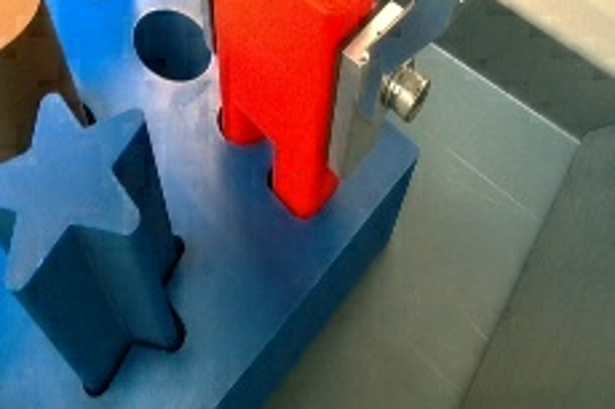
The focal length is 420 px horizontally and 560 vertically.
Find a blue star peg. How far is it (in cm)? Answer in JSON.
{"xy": [81, 217], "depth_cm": 9.7}
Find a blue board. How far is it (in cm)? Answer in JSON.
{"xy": [255, 284], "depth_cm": 13.9}
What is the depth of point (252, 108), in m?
0.142
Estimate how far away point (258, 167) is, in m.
0.163
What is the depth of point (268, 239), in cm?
14.8
